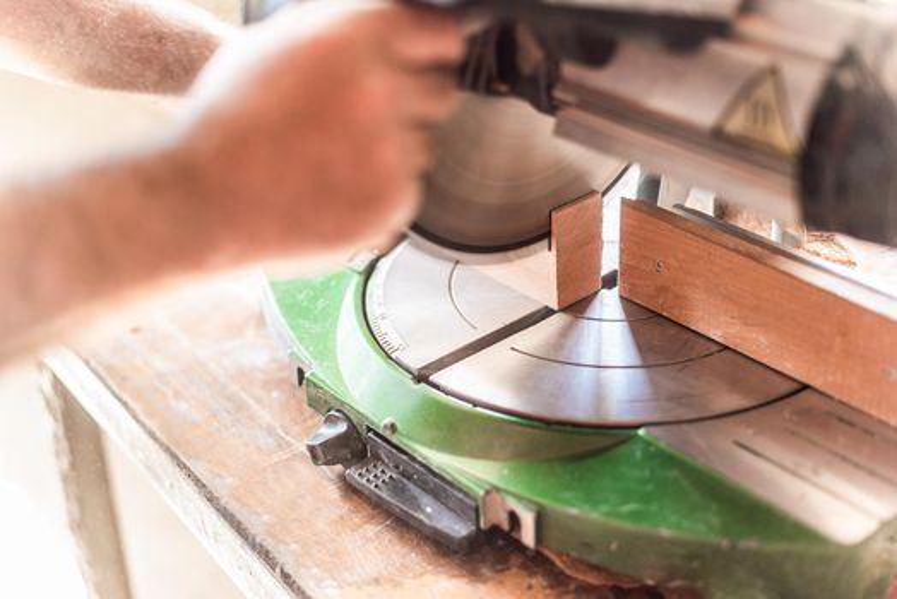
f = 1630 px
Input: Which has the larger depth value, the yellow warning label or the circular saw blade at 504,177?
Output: the circular saw blade
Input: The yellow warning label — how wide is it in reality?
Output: 4.8 cm
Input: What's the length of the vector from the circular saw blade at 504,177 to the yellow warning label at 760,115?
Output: 28.7 cm
